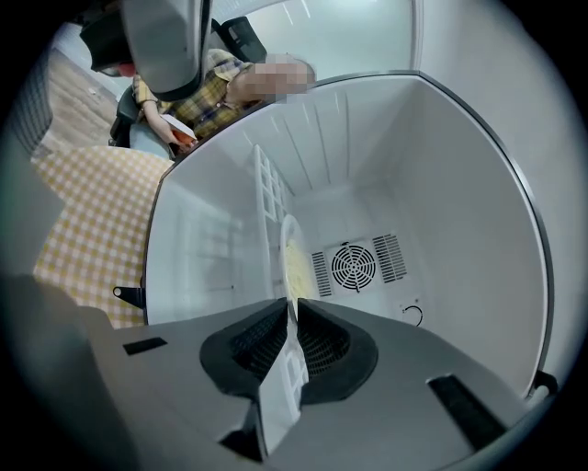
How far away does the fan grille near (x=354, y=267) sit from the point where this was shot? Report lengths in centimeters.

24.3 cm

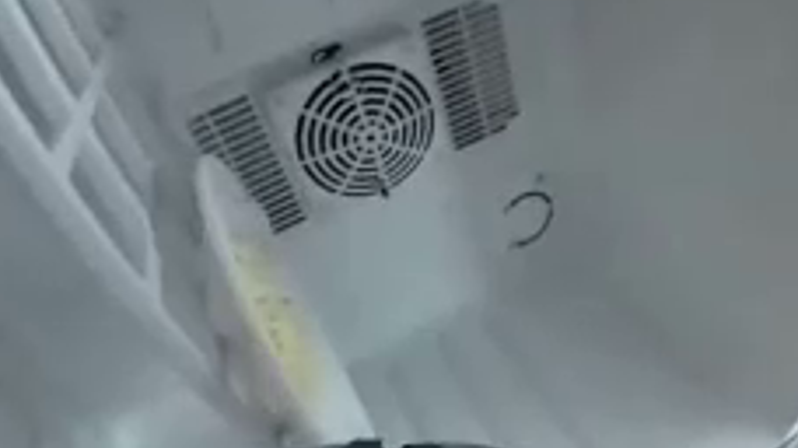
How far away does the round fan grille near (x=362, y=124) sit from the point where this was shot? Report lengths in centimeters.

28.7 cm

